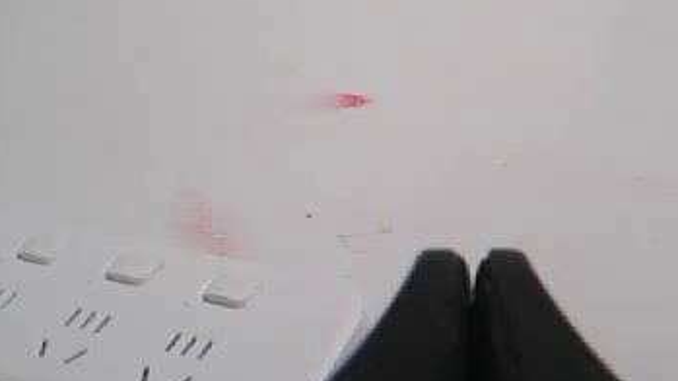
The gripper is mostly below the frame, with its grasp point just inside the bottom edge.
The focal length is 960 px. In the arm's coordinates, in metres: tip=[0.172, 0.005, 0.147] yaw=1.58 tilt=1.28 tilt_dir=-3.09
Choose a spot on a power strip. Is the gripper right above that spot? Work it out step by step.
Power strip: pixel (72, 345)
Spot straight below the gripper: below the image
Offset right in the image ≈ -0.146 m
Offset up in the image ≈ 0.131 m
Image right, in the arm's axes = (cos(yaw), sin(yaw)) = (cos(1.58), sin(1.58)) = (-0.009, 1.000)
Image up, in the arm's axes = (-sin(yaw), cos(yaw)) = (-1.000, -0.009)
Move = offset right * image right + offset up * image up = -0.146 * (-0.009, 1.000) + 0.131 * (-1.000, -0.009) = (-0.130, -0.147) m
Target = tip + move = (0.172, 0.005) + (-0.130, -0.147) = (0.042, -0.142) m
Length of the move = sqrt((-0.130)^2 + (-0.147)^2) = 0.196 m
Lined up (within 0.02 m)? 0.196 >= 0.02, so no
